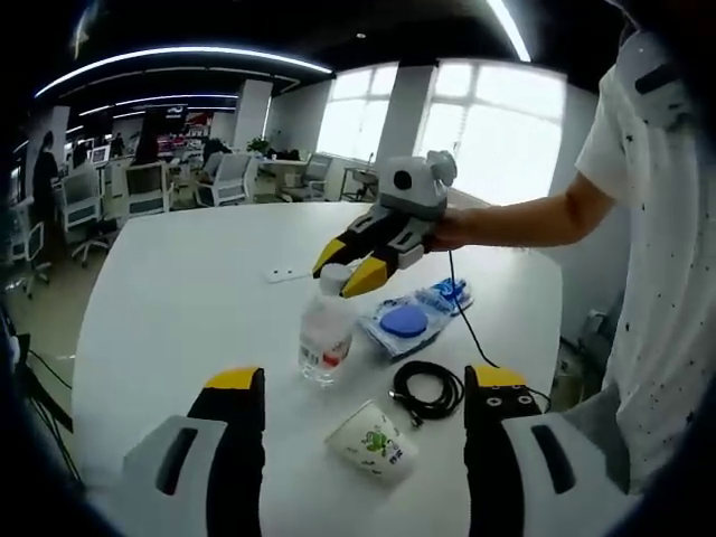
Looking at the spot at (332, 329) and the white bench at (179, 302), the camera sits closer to the spot at (332, 329).
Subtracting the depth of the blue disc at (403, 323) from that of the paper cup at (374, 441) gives -25.3 cm.
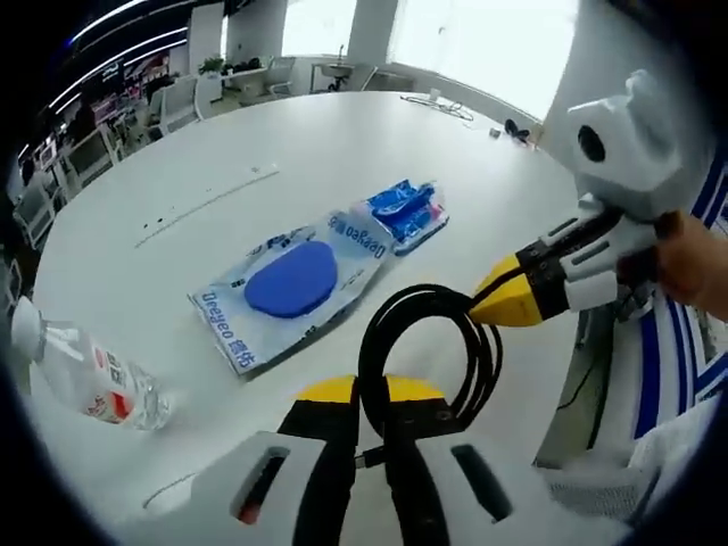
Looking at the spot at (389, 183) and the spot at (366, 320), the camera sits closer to the spot at (366, 320).
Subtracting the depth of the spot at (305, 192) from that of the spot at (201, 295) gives -15.7 cm.
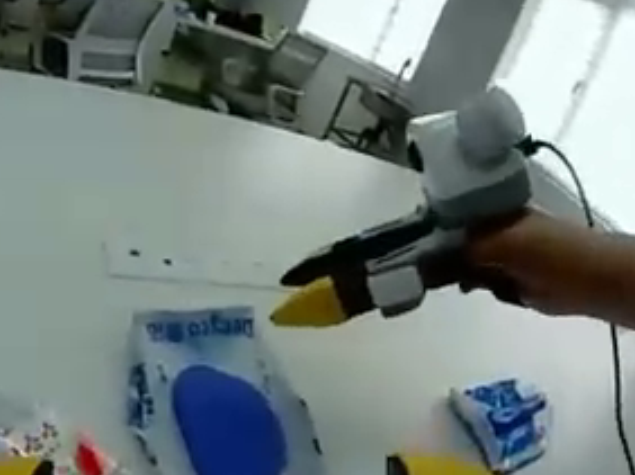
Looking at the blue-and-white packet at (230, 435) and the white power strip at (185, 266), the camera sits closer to the blue-and-white packet.
